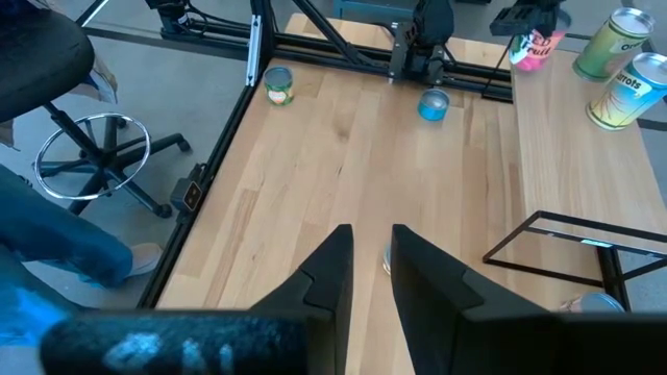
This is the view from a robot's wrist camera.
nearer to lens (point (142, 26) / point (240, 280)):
Point (240, 280).
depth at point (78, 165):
4.7 feet.
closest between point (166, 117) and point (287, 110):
Point (287, 110).
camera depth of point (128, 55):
6.6 feet.
